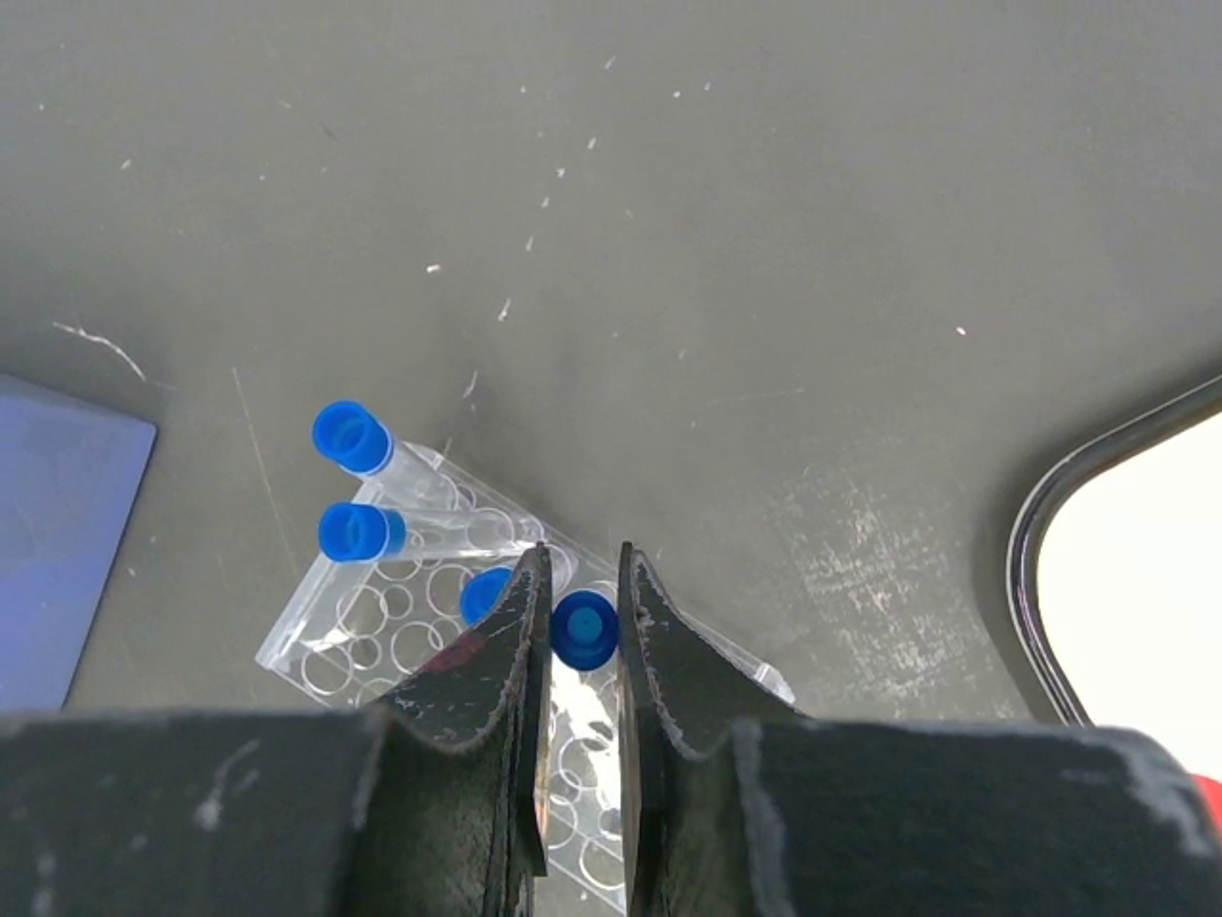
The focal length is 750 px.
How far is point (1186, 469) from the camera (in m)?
0.222
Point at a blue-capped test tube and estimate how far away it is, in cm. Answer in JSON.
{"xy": [354, 530], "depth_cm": 15.7}
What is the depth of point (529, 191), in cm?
25.0
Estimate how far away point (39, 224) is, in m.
0.264
